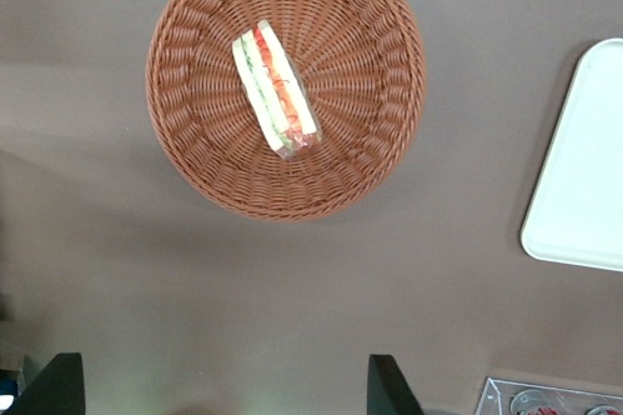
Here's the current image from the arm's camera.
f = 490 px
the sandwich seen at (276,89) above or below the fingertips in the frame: above
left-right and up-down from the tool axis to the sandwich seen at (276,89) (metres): right by 0.025, then up by 0.113
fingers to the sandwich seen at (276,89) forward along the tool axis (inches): 13.0
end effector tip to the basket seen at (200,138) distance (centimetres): 43.2
